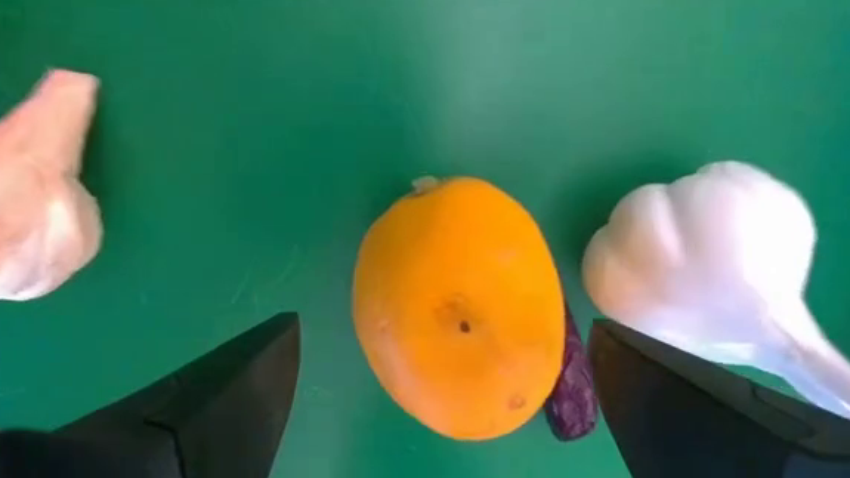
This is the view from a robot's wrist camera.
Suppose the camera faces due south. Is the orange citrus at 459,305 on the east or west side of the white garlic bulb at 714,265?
East
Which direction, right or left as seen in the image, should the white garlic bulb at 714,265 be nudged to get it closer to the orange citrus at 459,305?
Left
